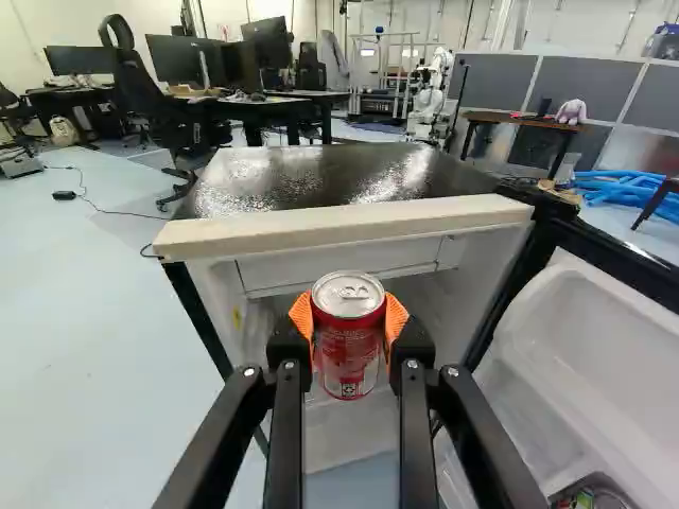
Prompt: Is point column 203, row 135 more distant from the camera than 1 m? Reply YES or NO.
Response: YES

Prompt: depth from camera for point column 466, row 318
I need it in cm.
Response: 48.6 cm, roughly.

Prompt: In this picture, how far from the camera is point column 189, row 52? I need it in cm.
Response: Its depth is about 204.9 cm.

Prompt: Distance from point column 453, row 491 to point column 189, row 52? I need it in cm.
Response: ~312.0 cm

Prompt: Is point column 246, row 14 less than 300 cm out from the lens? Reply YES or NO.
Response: NO

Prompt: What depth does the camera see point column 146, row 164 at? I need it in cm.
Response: 306.0 cm or so.

